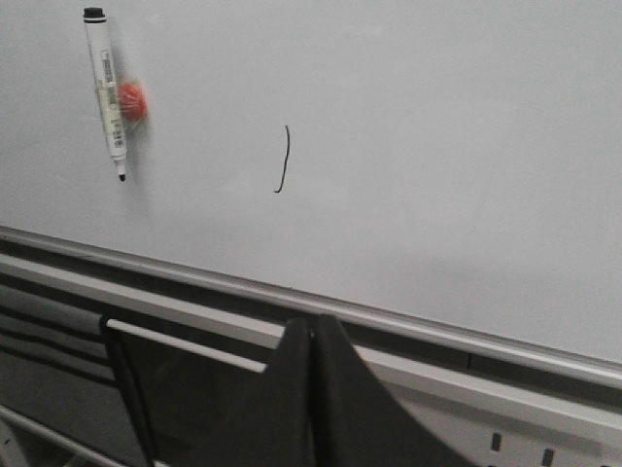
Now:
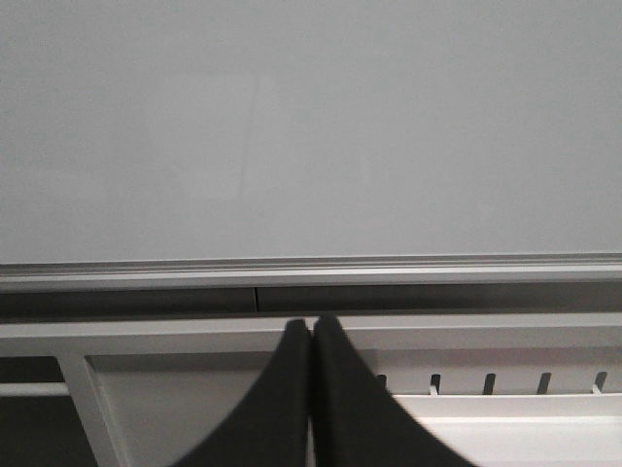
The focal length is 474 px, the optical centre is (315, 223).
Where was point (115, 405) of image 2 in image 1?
hidden
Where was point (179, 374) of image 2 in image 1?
[415, 403]
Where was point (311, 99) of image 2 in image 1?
[597, 220]
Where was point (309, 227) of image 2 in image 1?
[568, 322]
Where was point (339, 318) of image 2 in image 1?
[578, 404]
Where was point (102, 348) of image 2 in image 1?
hidden
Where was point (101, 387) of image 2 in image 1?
hidden
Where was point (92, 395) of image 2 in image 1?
hidden
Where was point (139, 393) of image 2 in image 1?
hidden
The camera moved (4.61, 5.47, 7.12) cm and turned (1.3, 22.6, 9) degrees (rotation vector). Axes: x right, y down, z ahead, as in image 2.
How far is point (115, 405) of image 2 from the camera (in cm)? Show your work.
Same point in image 1: hidden, so can't triangulate
Estimated depth ≈ 37.2 cm
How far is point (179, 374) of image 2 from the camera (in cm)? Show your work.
Same point in image 1: (415, 403)
Lens distortion: small
Corrected for the turn = (415, 403) rotated by (-1.3, -22.6, -9) degrees = (254, 409)
Disparity in x = 254 − 179 = 75 px
Pixels from centre = 254 − 315 = -61 px
Depth = (focal length × move right − pixels from centre × move ahead) ÷ disparity = (474 × 4.61 − (-61) × 7.12) ÷ 75 = (2185.14 − (-434.32)) ÷ 75 = 2619.46 ÷ 75 = 34.9 cm
